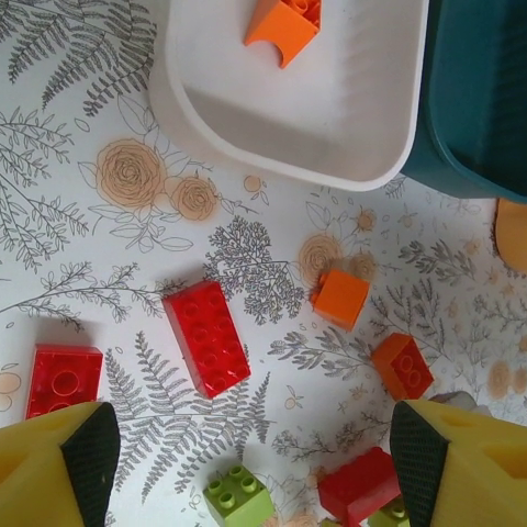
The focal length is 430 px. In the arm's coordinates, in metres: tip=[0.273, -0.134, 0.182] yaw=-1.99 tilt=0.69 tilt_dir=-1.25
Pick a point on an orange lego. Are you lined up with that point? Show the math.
Orange lego: pixel (284, 22)
Where the gripper would land, going straight down: (97, 327)
Error right in the picture ≈ 0.103 m
Error up in the picture ≈ 0.177 m
Picture right, in the arm's axes = (cos(yaw), sin(yaw)) = (cos(-1.99), sin(-1.99)) = (-0.407, -0.913)
Picture up, in the arm's axes = (-sin(yaw), cos(yaw)) = (0.913, -0.407)
Move = error right · picture right + error up · picture up = 0.103 · (-0.407, -0.913) + 0.177 · (0.913, -0.407) = (0.120, -0.166) m
Target = tip + move = (0.273, -0.134) + (0.120, -0.166) = (0.393, -0.300) m
Distance to move = √(0.120² + (-0.166)²) = 0.205 m
Lined up (within 0.02 m)? 0.205 ≥ 0.02, so no
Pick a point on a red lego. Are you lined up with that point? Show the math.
Red lego: pixel (197, 312)
Where the gripper would land, going straight down: (97, 327)
Error right in the picture ≈ 0.050 m
Error up in the picture ≈ 0.006 m
Picture right, in the arm's axes = (cos(yaw), sin(yaw)) = (cos(-1.99), sin(-1.99)) = (-0.407, -0.913)
Picture up, in the arm's axes = (-sin(yaw), cos(yaw)) = (0.913, -0.407)
Move = error right · picture right + error up · picture up = 0.050 · (-0.407, -0.913) + 0.006 · (0.913, -0.407) = (-0.015, -0.048) m
Target = tip + move = (0.273, -0.134) + (-0.015, -0.048) = (0.258, -0.182) m
Distance to move = √((-0.015)² + (-0.048)²) = 0.050 m
Lined up (within 0.02 m)? 0.050 ≥ 0.02, so no
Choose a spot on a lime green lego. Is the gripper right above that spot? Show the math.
Lime green lego: pixel (238, 500)
Where the gripper would land, going straight down: (97, 327)
Error right in the picture ≈ 0.073 m
Error up in the picture ≈ -0.108 m
Picture right, in the arm's axes = (cos(yaw), sin(yaw)) = (cos(-1.99), sin(-1.99)) = (-0.407, -0.913)
Picture up, in the arm's axes = (-sin(yaw), cos(yaw)) = (0.913, -0.407)
Move = error right · picture right + error up · picture up = 0.073 · (-0.407, -0.913) + (-0.108) · (0.913, -0.407) = (-0.128, -0.023) m
Target = tip + move = (0.273, -0.134) + (-0.128, -0.023) = (0.145, -0.157) m
Distance to move = √((-0.128)² + (-0.023)²) = 0.130 m
Lined up (within 0.02 m)? 0.130 ≥ 0.02, so no
